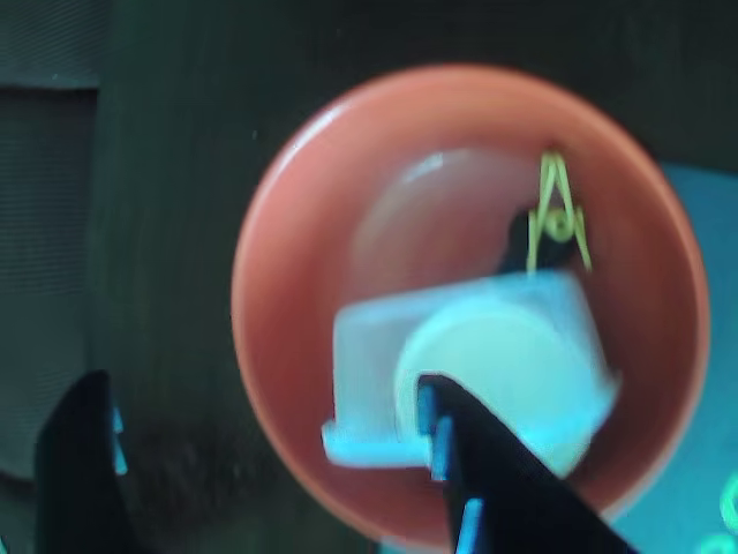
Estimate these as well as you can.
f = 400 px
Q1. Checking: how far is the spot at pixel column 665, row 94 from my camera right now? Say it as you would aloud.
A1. One hundred seventy-five millimetres

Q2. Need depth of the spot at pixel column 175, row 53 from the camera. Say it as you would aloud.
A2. Two hundred fifty millimetres

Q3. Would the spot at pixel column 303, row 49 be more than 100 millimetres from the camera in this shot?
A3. Yep

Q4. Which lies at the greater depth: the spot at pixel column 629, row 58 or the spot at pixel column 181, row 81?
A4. The spot at pixel column 181, row 81

